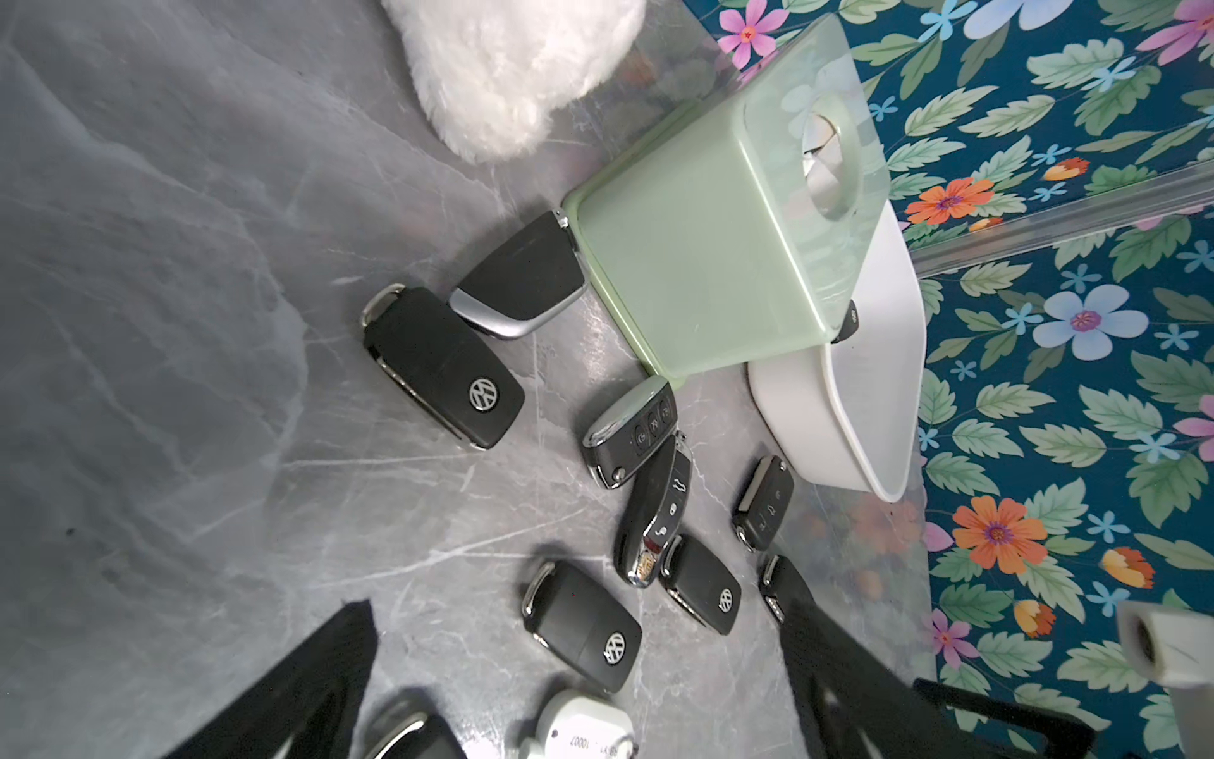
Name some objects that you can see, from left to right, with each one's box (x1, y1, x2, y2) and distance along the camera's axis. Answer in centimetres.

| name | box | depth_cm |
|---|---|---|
| black car key | [361, 285, 524, 450] | 15.8 |
| white fluffy object | [383, 0, 646, 162] | 16.5 |
| black car key | [448, 211, 587, 340] | 19.2 |
| black car key | [522, 561, 642, 693] | 18.5 |
| black car key | [582, 375, 677, 489] | 21.7 |
| black car key | [615, 431, 692, 588] | 22.2 |
| black car key | [660, 534, 741, 635] | 23.8 |
| black car key | [733, 455, 794, 552] | 28.9 |
| white plastic container | [748, 203, 926, 502] | 26.9 |

